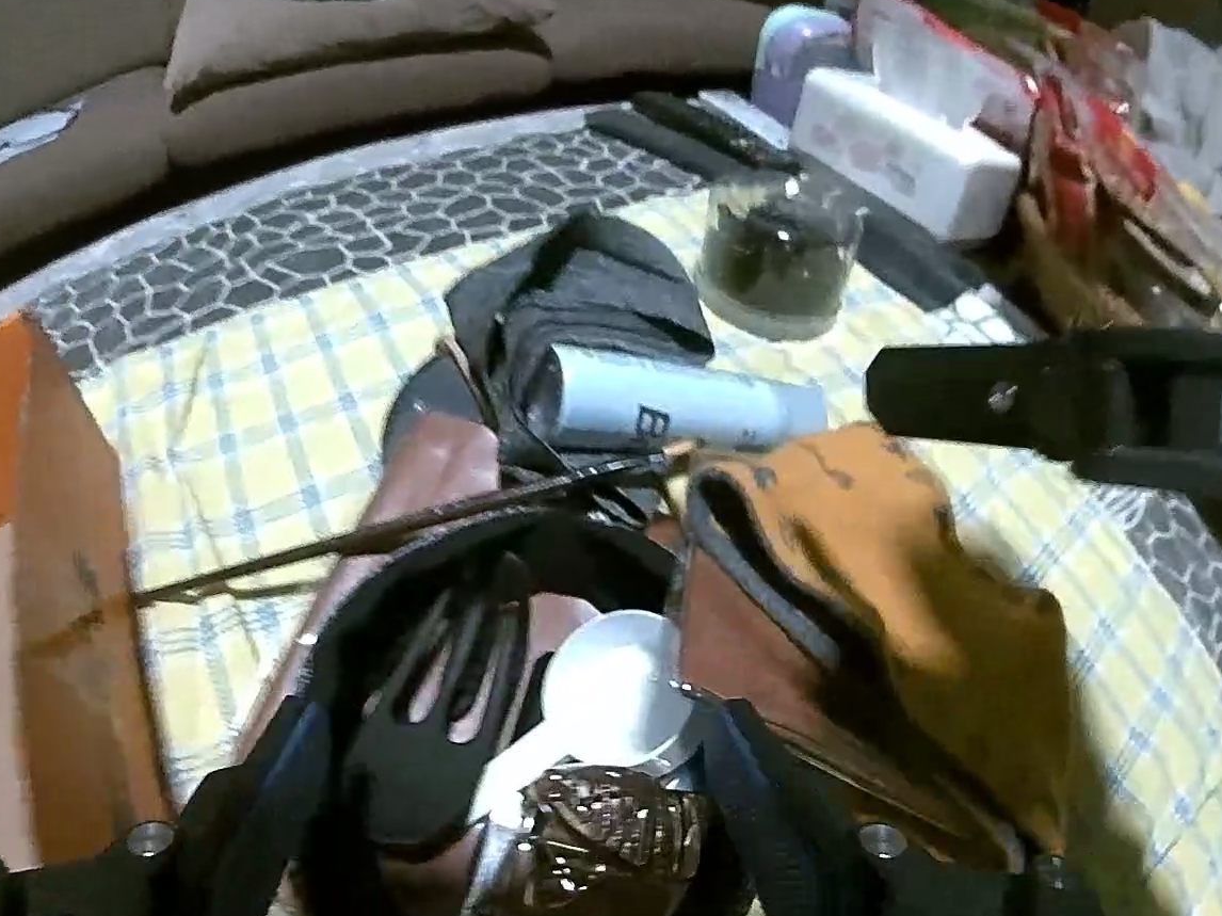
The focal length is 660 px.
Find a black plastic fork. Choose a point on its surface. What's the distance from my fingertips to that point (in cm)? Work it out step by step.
Where the fingertips would meet: at (514, 708), depth: about 13.1 cm
Black plastic fork: at (422, 774), depth: about 16.4 cm
Ahead = object depth - fingertip depth = 16.4 - 13.1 = 3.3 cm
Right of the fingertips: about -2.4 cm
Down from the fingertips: about 2.8 cm
Distance = sqrt(ahead^2 + right^2 + down^2) = sqrt(3.3^2 + (-2.4)^2 + 2.8^2) = 4.9 cm
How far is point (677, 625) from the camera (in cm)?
16.0
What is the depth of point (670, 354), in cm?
25.7
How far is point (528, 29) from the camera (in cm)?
81.1
